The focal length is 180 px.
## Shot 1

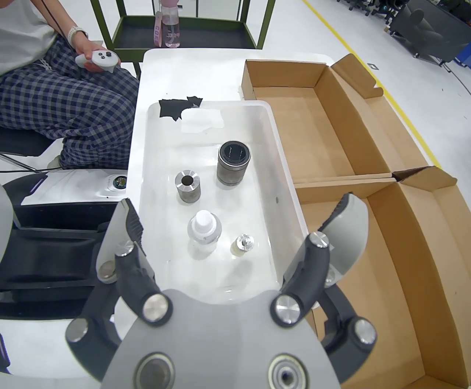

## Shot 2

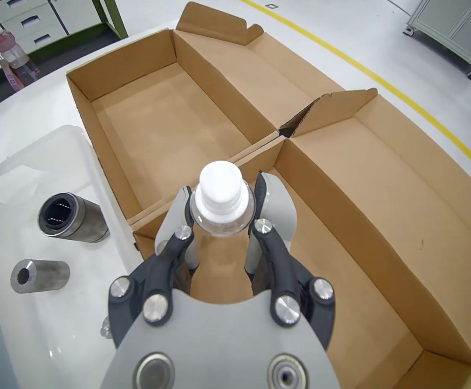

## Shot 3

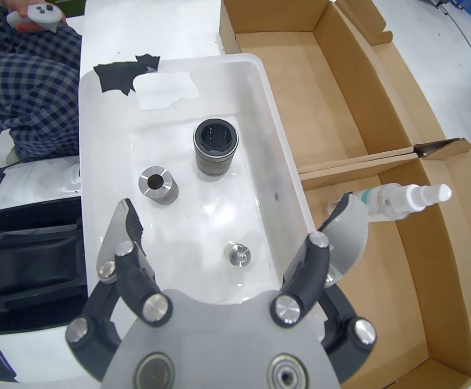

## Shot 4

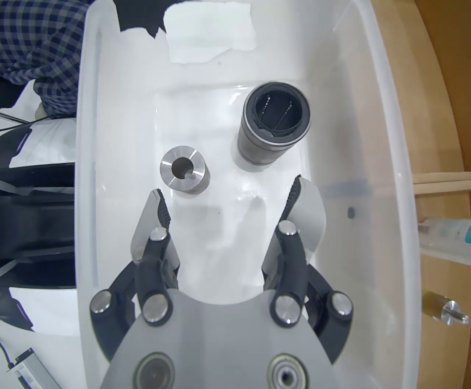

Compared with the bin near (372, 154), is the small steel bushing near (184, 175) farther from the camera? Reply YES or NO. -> YES
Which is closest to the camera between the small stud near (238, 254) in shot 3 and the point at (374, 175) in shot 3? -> The small stud near (238, 254) in shot 3
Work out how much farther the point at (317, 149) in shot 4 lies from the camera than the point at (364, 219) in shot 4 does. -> 57 mm
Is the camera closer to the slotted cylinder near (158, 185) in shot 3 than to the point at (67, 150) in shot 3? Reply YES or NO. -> YES
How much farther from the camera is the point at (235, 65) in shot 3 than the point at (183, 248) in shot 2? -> 118 mm
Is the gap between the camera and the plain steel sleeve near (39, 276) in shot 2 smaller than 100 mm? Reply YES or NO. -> NO
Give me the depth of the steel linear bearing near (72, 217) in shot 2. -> 189 mm
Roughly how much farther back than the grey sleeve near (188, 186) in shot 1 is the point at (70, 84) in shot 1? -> 160 mm
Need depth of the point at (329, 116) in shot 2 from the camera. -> 248 mm
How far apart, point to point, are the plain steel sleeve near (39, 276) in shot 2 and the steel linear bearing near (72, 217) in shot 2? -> 83 mm
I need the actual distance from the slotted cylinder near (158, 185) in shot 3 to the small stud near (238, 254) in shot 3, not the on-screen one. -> 121 mm
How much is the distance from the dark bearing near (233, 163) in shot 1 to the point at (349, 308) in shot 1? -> 222 mm
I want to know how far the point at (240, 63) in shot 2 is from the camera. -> 328 mm
